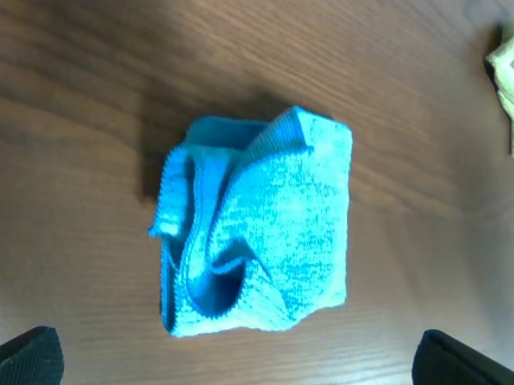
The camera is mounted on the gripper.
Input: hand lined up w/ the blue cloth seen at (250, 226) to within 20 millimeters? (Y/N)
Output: N
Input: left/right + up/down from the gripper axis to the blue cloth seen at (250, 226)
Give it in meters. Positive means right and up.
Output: (0.010, -0.029)
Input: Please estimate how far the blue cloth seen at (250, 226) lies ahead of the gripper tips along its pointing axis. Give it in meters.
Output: 0.116
